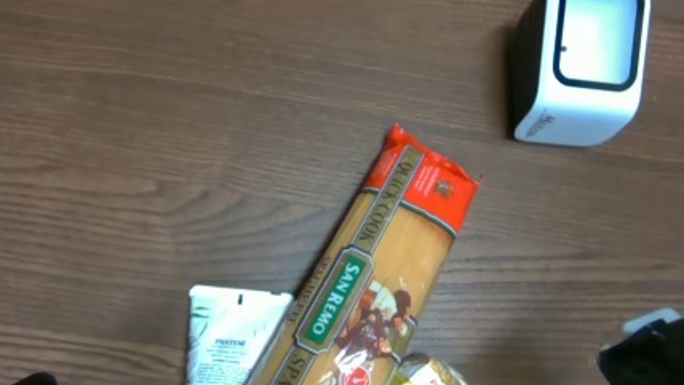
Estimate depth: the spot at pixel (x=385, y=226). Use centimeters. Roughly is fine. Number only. 38
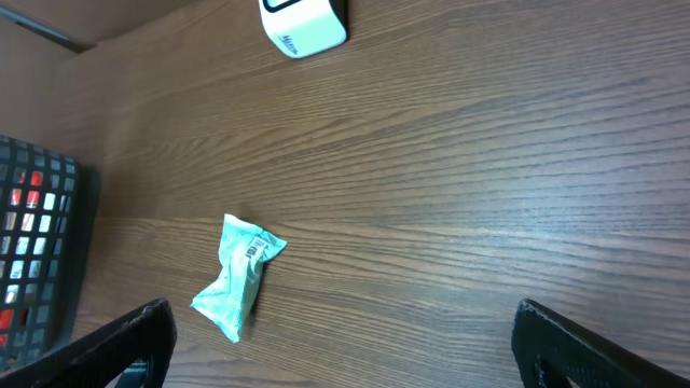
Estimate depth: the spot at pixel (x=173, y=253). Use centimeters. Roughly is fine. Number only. 51
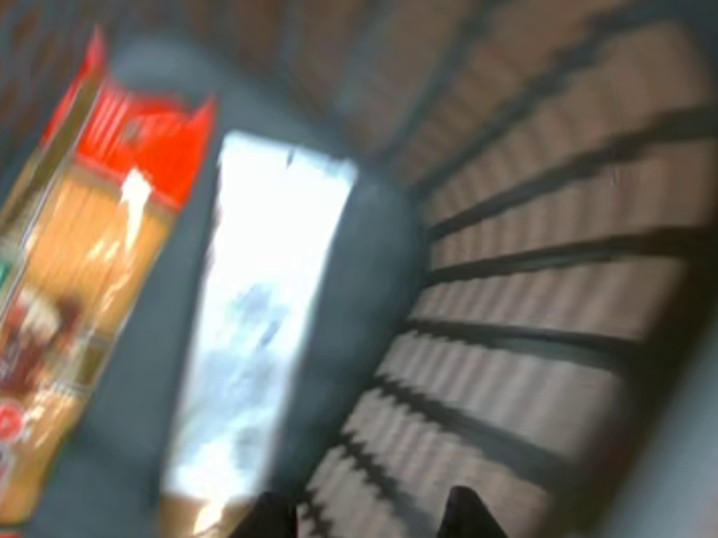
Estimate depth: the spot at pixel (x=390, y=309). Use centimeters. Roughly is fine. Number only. 38
